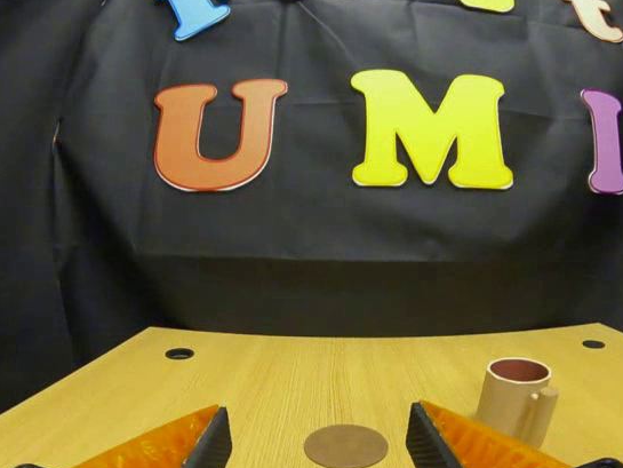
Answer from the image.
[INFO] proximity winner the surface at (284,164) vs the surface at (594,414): the surface at (594,414)
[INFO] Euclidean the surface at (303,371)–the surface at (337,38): 30 inches
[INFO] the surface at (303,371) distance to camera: 21 inches
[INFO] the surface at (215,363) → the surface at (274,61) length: 27 inches
